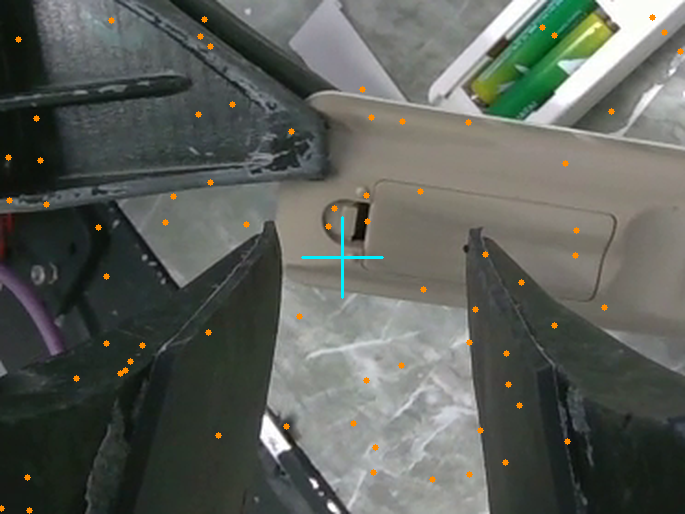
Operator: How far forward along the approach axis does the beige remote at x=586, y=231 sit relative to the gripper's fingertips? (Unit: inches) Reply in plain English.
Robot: That'd be 0.5 inches.
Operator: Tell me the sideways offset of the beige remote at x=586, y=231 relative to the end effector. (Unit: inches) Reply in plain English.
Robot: About 1.9 inches right, I think.
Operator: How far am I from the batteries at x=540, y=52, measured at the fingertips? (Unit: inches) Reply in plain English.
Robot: Around 3.6 inches, I'd say.
